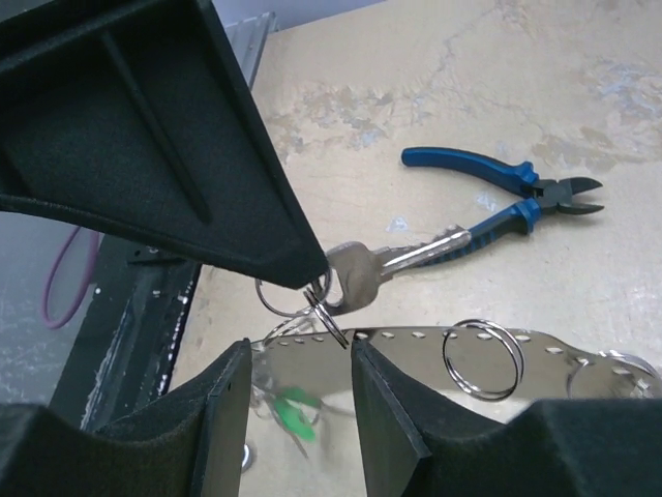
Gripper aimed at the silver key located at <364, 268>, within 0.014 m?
No.
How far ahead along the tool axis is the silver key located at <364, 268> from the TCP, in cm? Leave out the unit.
0.7
